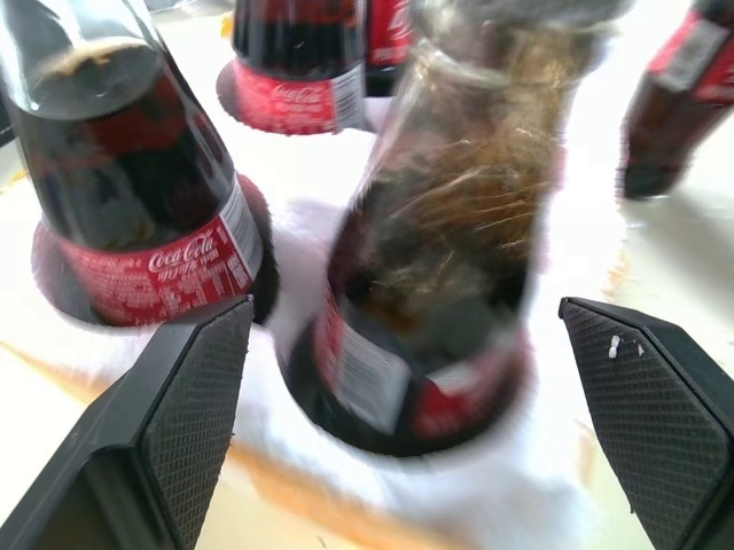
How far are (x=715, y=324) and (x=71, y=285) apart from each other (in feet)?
0.998

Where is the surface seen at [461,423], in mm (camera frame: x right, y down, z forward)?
(22, 34, 103)

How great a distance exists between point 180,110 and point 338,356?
0.225 ft

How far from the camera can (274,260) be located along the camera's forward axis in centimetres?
14.1

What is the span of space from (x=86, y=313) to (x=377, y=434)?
3.15 inches

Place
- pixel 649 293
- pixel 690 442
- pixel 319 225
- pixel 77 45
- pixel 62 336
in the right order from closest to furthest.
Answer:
pixel 690 442 < pixel 77 45 < pixel 62 336 < pixel 319 225 < pixel 649 293

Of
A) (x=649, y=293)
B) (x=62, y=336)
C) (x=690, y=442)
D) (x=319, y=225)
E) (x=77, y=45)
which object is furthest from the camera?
(x=649, y=293)

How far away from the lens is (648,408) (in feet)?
0.234

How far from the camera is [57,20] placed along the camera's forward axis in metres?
0.084

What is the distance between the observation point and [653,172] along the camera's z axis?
0.951 ft

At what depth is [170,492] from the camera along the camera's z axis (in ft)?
0.203

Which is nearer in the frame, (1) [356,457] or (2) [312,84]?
(1) [356,457]

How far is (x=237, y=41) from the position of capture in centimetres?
15.7

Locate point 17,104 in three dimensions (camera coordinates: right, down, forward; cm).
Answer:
(-7.0, -3.5, 9.0)

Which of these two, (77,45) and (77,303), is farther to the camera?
(77,303)

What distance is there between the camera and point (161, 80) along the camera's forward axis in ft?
0.326

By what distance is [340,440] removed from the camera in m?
0.107

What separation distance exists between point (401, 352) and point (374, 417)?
19mm

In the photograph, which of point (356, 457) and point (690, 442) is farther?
point (356, 457)

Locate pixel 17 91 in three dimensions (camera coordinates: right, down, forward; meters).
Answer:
(-0.068, -0.037, 0.088)

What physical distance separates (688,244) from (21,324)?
344mm

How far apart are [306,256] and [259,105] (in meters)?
0.066

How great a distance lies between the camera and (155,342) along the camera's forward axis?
73 millimetres
